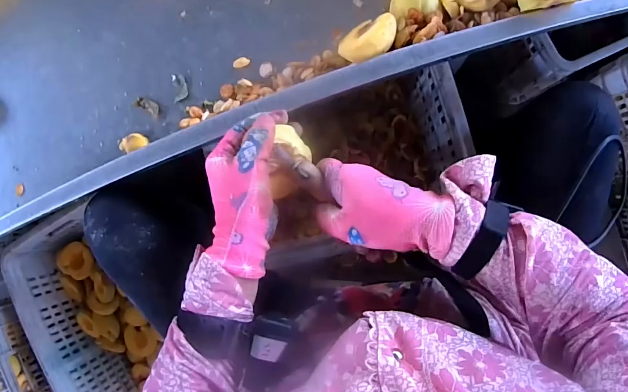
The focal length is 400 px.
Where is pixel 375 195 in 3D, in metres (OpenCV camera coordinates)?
(0.047, 0.000, 0.300)

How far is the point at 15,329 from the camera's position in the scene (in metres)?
0.719

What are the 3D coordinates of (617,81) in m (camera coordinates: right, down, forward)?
(0.573, -0.207, 0.563)

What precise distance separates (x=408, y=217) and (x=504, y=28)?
0.720 feet

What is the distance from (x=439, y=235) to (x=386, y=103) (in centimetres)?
51.2

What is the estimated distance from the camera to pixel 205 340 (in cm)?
30.2

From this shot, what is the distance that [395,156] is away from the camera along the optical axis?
0.721m

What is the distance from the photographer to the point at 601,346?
0.224 m

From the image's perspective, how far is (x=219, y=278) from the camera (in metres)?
0.306

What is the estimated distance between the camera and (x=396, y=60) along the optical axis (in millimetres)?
349

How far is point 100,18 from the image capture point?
46.0 centimetres

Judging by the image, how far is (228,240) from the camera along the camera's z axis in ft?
1.025

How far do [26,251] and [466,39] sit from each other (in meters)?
0.857

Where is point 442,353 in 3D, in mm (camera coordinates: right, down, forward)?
(94, 117, 266)

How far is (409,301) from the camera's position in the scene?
14.35 inches
